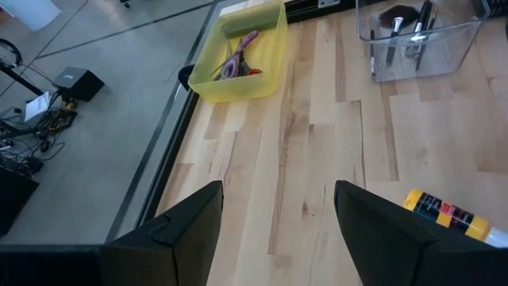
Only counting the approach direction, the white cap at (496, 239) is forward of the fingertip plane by 11 cm.
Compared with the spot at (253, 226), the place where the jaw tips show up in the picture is higher.
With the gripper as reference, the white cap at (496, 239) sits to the right.
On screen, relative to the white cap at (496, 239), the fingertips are higher.
